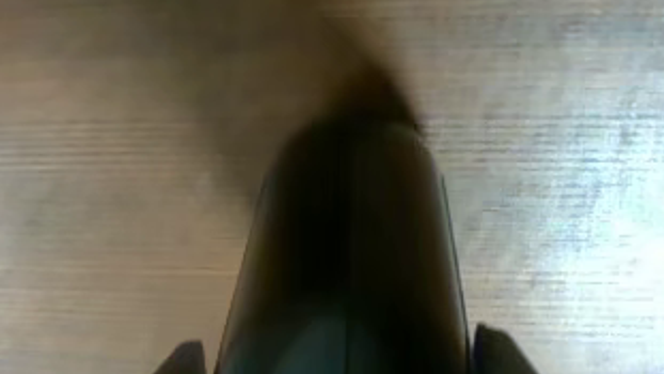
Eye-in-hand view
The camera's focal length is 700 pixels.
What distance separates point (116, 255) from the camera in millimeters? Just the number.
159
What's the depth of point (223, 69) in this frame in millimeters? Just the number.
130
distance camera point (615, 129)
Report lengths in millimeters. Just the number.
131
